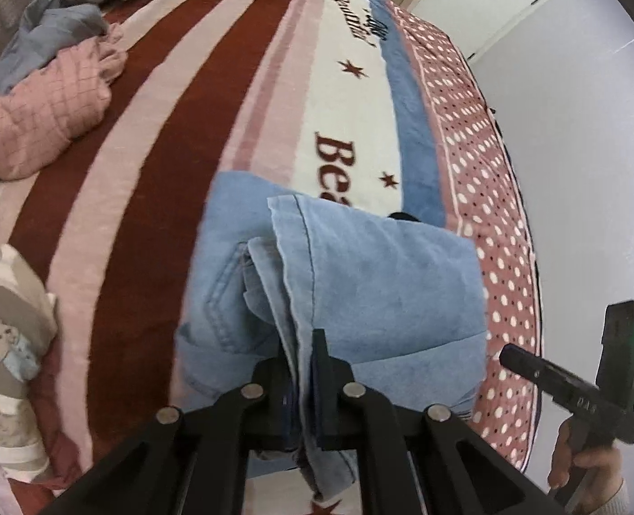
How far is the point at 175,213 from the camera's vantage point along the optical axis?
219mm

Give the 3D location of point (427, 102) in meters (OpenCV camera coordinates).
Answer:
(0.217, -0.299, 0.440)

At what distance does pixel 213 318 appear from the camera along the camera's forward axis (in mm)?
169

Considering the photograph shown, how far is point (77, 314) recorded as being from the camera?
160 millimetres

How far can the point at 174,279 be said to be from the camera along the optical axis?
0.20 meters

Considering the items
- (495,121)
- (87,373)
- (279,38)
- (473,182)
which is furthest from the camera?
(495,121)

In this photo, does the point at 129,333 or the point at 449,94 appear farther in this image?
the point at 449,94

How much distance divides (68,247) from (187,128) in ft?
0.56

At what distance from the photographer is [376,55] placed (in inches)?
16.95

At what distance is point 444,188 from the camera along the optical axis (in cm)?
37.3

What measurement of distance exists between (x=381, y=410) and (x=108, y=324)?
212 mm

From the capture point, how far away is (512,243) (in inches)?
16.52

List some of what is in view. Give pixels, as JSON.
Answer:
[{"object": "pink checked garment", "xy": [43, 116]}]

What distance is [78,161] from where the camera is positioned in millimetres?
189

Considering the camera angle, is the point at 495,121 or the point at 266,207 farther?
the point at 495,121

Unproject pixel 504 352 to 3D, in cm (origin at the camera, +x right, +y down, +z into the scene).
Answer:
(16.0, 7.8, 18.2)

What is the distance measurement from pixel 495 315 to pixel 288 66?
1.553ft

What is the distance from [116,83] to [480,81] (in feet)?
9.01
